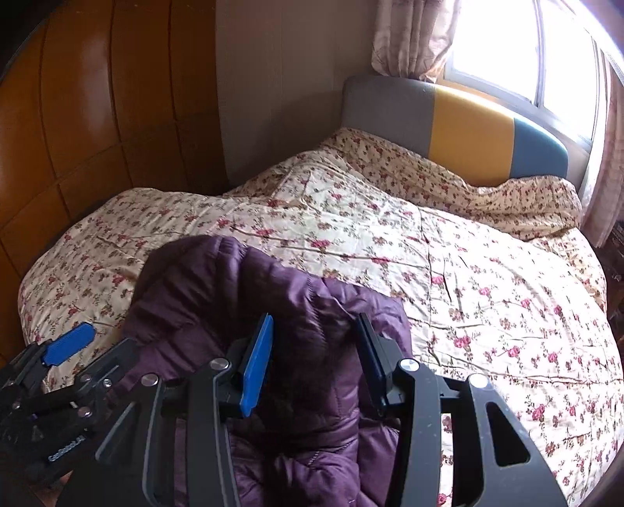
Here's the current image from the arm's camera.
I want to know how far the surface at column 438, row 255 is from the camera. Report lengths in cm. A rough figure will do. 38
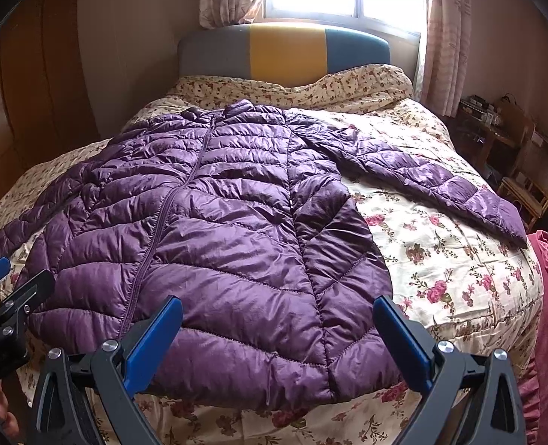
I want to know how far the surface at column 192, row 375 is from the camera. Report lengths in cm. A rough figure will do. 11
